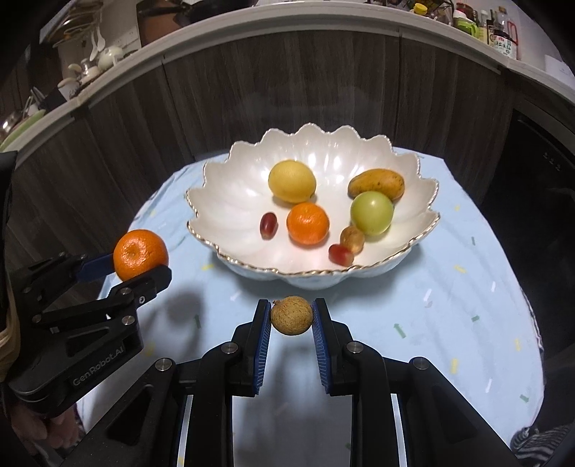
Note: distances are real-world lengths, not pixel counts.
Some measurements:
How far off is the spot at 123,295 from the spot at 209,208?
16.8 cm
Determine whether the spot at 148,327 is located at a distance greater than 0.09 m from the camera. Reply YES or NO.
YES
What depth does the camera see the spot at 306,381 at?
15.6 cm
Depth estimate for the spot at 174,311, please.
20.7 cm
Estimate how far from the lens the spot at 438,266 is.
20.6 cm
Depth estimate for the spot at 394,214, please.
24.8 cm
